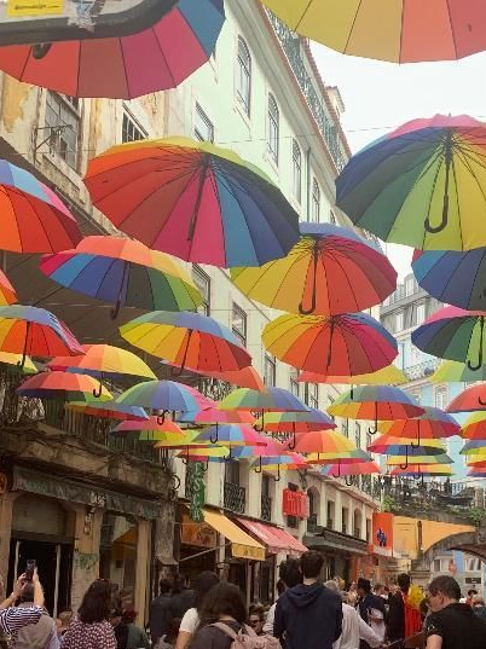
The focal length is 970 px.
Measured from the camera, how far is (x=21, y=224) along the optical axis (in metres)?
8.87

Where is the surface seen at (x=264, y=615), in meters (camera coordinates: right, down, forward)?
(0.35, 4.95, 16.09)

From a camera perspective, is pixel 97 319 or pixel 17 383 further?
pixel 97 319

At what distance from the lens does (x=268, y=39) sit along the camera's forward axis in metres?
31.5

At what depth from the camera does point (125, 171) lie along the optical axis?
7.39m

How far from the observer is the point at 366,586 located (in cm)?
1521

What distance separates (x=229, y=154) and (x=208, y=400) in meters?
9.25

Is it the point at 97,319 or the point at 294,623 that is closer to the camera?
the point at 294,623

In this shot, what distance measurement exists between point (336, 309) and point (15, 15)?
19.8 ft

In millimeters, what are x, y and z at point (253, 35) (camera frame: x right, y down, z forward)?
(369, -8794, 30744)

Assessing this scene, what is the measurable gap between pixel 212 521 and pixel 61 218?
17.0 meters

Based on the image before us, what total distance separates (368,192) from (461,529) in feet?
154

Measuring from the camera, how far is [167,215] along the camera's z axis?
754 centimetres

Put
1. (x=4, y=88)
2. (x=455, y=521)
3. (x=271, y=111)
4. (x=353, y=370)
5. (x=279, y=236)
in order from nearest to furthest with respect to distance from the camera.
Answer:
(x=279, y=236), (x=353, y=370), (x=4, y=88), (x=271, y=111), (x=455, y=521)

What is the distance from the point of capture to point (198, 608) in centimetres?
870

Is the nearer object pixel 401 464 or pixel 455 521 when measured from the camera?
pixel 401 464

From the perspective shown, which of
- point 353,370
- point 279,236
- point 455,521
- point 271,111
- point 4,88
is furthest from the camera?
point 455,521

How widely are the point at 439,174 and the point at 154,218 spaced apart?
7.23ft

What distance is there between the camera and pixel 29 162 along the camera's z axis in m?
15.5

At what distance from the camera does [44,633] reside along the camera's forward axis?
28.2ft

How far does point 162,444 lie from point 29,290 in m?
3.93

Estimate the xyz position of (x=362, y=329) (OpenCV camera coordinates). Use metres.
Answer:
(1.35, 0.06, 10.89)

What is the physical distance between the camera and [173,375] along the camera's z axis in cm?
2217
